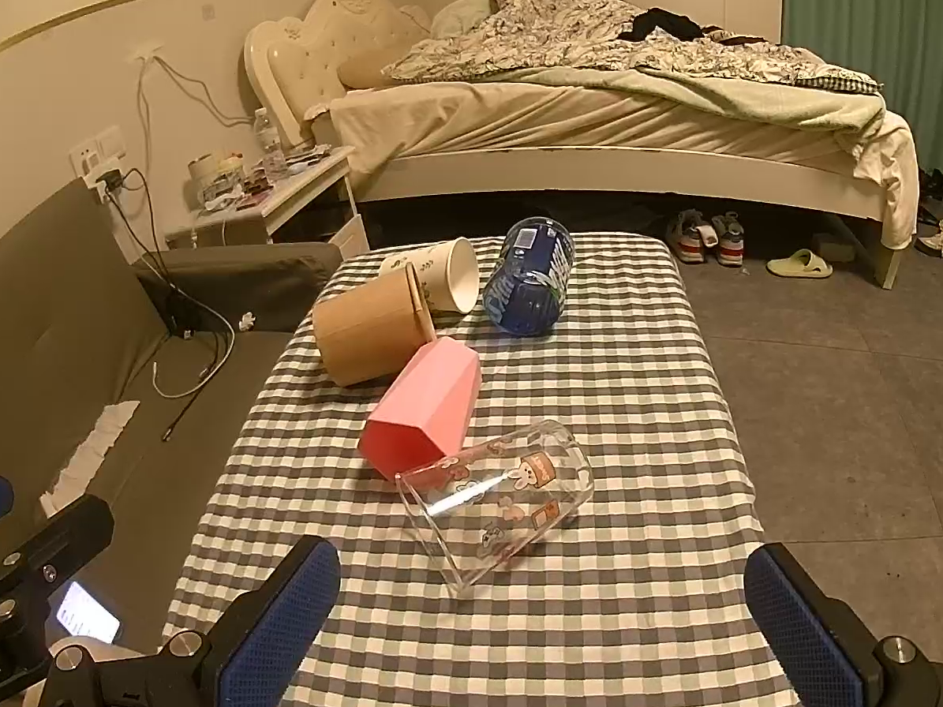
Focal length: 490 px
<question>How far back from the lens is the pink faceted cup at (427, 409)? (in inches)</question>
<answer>11.2 in</answer>
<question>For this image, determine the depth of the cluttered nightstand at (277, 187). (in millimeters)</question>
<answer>990 mm</answer>
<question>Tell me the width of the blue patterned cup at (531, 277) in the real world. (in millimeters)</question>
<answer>65 mm</answer>
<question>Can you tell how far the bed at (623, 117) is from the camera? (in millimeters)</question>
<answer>1172 mm</answer>
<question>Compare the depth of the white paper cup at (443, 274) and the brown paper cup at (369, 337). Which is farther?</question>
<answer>The white paper cup</answer>
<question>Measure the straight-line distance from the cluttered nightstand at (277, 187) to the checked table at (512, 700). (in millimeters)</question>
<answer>1218 mm</answer>
